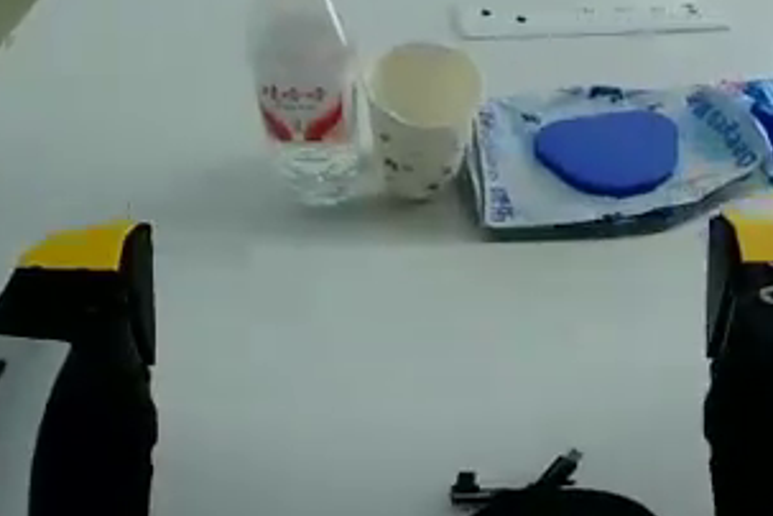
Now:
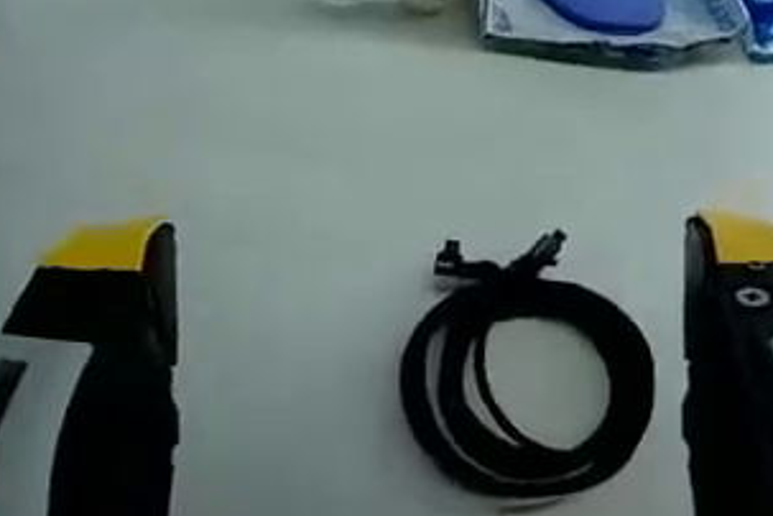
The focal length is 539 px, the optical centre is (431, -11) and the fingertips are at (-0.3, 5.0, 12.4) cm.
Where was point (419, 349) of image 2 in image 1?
out of view
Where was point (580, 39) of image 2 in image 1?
[590, 215]
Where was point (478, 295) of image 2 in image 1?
[498, 513]
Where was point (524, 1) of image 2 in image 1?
[526, 172]
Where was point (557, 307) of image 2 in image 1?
[578, 511]
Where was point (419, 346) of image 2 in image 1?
out of view
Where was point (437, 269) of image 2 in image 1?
[454, 497]
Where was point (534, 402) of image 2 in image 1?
out of view
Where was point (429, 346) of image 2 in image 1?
out of view
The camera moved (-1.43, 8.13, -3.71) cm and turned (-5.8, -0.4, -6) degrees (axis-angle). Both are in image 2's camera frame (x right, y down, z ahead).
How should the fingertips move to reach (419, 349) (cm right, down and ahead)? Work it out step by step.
Match in image 1: out of view, so can't triangulate
Depth ≈ 17.9 cm
Right of the camera ≈ -0.5 cm
Down from the camera ≈ 14.3 cm
From the fingertips = (right, down, depth) − fingertips = (-0.5, 14.3, 17.9) − (-0.3, 5.0, 12.4) = (-0.2, 9.3, 5.5) cm
Would the fingertips close on that exact spot? no
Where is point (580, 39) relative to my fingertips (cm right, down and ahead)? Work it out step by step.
Match in image 1: (590, 215)
Lens distortion: too large to triangulate
Depth ≈ 34.6 cm
Right of the camera ≈ 9.9 cm
Down from the camera ≈ 3.3 cm
From the fingertips = (right, down, depth) − fingertips = (9.9, 3.3, 34.6) − (-0.3, 5.0, 12.4) = (10.2, -1.7, 22.2) cm
Would the fingertips close on that exact spot? no
